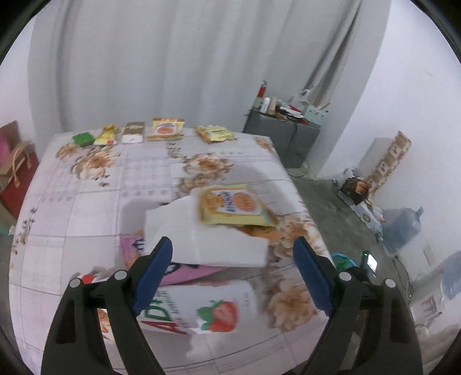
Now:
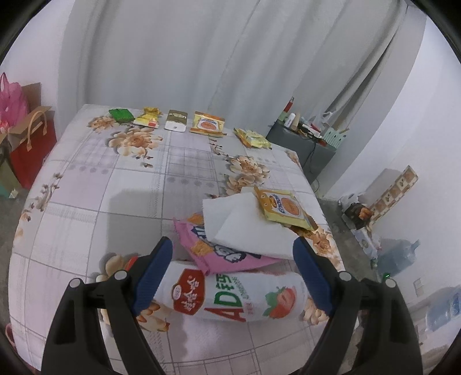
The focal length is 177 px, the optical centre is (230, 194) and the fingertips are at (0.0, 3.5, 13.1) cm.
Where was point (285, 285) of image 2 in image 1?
[224, 298]
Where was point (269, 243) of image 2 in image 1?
[207, 250]
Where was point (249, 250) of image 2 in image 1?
[182, 261]
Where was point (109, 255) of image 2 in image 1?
[75, 274]
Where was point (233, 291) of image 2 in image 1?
[162, 306]
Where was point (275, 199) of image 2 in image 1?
[225, 197]
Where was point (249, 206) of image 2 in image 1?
[186, 212]
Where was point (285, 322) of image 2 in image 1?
[244, 332]
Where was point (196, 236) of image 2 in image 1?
[135, 251]
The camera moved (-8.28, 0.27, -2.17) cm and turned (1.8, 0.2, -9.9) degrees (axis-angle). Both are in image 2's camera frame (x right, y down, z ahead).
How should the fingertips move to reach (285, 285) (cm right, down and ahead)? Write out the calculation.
Same point in image 1: (224, 298)
Lens distortion: too large to triangulate
Estimated depth ~ 16.6 cm
Right of the camera ~ 6.0 cm
Down from the camera ~ 9.8 cm
From the fingertips = (right, down, depth) - fingertips = (6.0, 9.8, 16.6) - (0.0, 3.5, 13.1) = (6.0, 6.3, 3.5) cm
Between the fingers? no
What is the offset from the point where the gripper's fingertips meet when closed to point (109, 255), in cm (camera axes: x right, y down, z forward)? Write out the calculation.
Same point in image 1: (75, 274)
Lens distortion: too large to triangulate
Estimated depth ~ 17.5 cm
Right of the camera ~ -15.1 cm
Down from the camera ~ 7.6 cm
From the fingertips = (right, down, depth) - fingertips = (-15.1, 7.6, 17.5) - (0.0, 3.5, 13.1) = (-15.1, 4.1, 4.4) cm
Between the fingers? no
